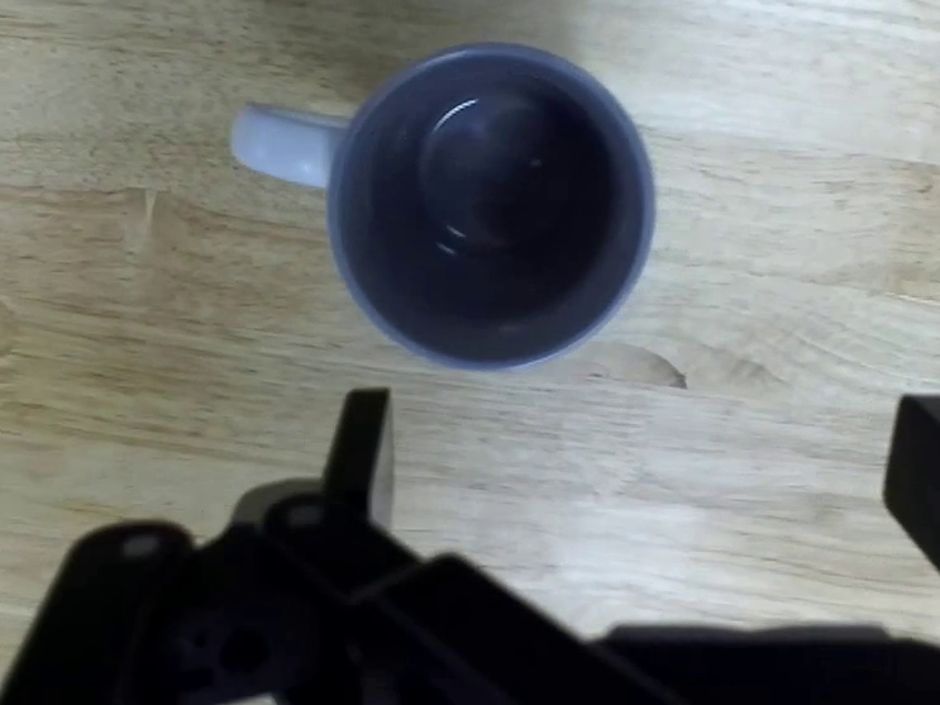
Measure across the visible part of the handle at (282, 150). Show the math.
Actual span ≈ 1.9 cm
Endpoints: (276, 178), (293, 110)
Span in pixels = √((293 − 276)² + (178 − 110)²) = 70 px
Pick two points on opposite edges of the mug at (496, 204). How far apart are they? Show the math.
Actual span ≈ 8.5 cm
Endpoints: (332, 251), (648, 161)
Span in pixels = √((648 − 332)² + (251 − 161)²) = 329 px
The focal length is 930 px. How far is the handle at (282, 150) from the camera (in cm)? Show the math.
Depth = focal length × actual span ÷ span in pixels = 930 × 1.9 ÷ 70 = 25.2 cm
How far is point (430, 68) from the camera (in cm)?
23.1
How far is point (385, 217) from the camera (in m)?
0.297
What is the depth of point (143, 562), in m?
0.104
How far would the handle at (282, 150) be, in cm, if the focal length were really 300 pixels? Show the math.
Depth = focal length × actual span ÷ span in pixels = 300 × 1.9 ÷ 70 = 8.1 cm
